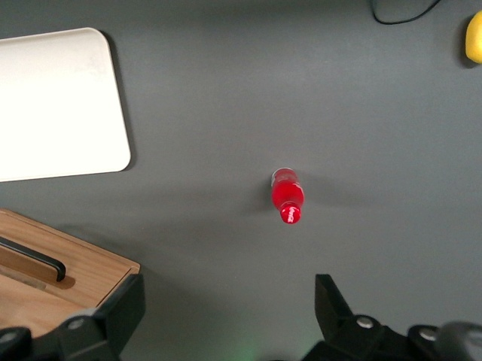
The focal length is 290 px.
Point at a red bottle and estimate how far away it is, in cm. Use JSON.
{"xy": [287, 191], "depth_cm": 45.0}
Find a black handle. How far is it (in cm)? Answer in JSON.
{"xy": [7, 244], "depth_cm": 52.3}
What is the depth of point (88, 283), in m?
0.545
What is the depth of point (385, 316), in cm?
64.4
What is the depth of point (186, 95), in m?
0.553
